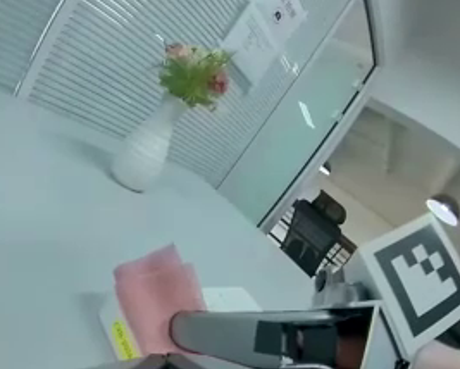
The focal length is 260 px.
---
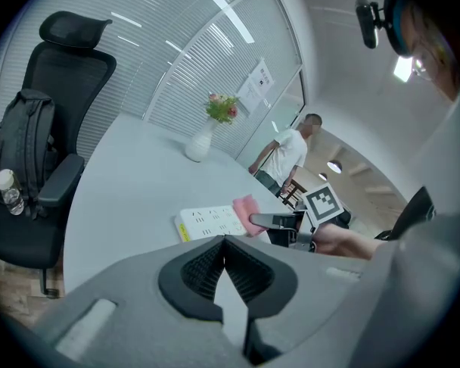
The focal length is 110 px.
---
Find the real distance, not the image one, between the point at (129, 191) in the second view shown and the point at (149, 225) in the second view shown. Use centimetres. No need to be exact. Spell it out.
Eight centimetres
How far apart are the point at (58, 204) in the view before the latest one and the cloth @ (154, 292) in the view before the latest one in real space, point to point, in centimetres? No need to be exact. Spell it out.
Twenty centimetres
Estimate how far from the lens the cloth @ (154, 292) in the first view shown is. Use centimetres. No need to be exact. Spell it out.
Seventeen centimetres
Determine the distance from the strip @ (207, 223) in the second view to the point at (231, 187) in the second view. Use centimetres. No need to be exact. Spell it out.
Thirty centimetres
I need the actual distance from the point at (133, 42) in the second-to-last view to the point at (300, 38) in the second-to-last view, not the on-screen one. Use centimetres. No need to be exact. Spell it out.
Ninety-one centimetres
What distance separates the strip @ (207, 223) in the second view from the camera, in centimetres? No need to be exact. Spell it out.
Twenty centimetres
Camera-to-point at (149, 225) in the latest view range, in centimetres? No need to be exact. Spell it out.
Fifteen centimetres
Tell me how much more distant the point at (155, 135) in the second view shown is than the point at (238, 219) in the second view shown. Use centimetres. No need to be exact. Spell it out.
Nineteen centimetres
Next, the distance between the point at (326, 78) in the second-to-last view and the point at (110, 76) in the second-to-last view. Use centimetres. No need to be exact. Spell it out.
One hundred fifty-seven centimetres
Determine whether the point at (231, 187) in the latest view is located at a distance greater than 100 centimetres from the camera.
Nope
